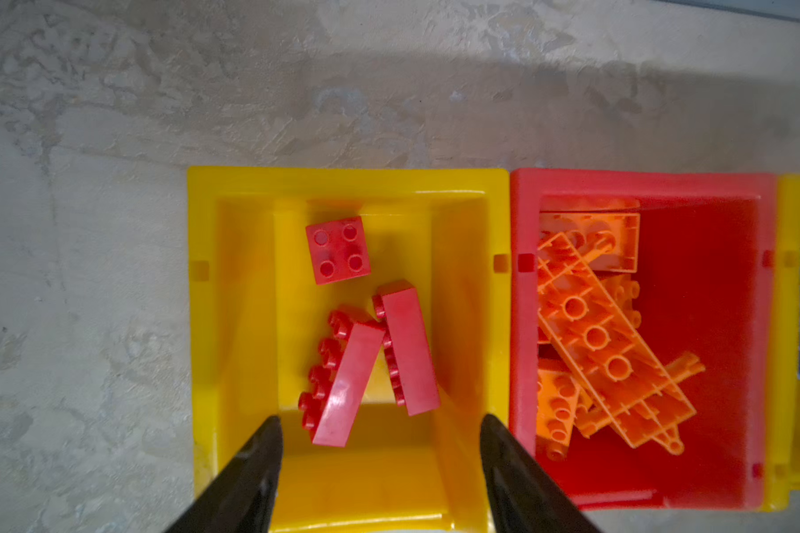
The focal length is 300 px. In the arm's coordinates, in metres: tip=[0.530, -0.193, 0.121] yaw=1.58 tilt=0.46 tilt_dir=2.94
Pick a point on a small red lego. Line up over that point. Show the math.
Small red lego: pixel (339, 378)
Going straight down, the gripper lands at: (364, 359)
Gap right in the picture ≈ -0.013 m
Gap up in the picture ≈ -0.009 m
Picture right, in the arm's axes = (cos(yaw), sin(yaw)) = (cos(1.58), sin(1.58)) = (-0.009, 1.000)
Picture up, in the arm's axes = (-sin(yaw), cos(yaw)) = (-1.000, -0.009)
Move = gap right * picture right + gap up * picture up = -0.013 * (-0.009, 1.000) + (-0.009) * (-1.000, -0.009) = (0.009, -0.013) m
Target = tip + move = (0.530, -0.193) + (0.009, -0.013) = (0.539, -0.206) m
Distance to move = sqrt(0.009^2 + (-0.013)^2) = 0.016 m
Lined up to begin with (within 0.02 m)? 0.016 < 0.02, so yes
